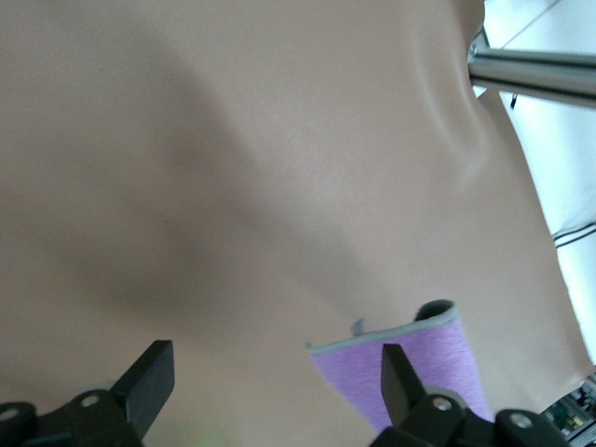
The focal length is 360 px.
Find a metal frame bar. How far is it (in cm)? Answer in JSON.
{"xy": [531, 70], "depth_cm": 42.4}
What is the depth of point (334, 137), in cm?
50.1
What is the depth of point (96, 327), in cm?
51.6
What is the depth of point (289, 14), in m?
0.415
